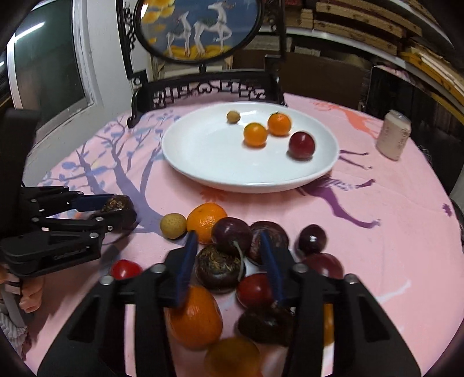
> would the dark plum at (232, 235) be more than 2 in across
no
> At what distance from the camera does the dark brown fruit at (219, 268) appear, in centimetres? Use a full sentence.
Measured from the camera, the dark brown fruit at (219, 268) is 12.1 cm away.
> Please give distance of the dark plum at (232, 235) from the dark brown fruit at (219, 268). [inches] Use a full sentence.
Taking depth into account, the dark plum at (232, 235) and the dark brown fruit at (219, 268) are 1.1 in apart.
